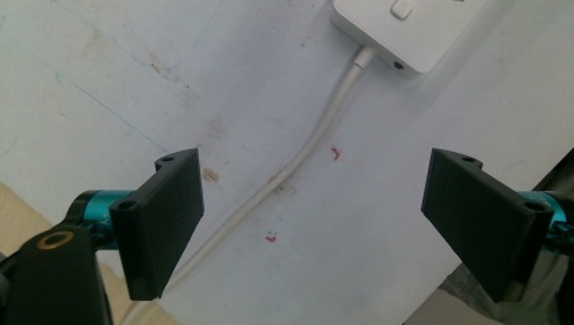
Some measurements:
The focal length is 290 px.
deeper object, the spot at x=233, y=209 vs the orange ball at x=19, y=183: Orange ball not found
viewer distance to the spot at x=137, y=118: 26 centimeters
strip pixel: x=406, y=26
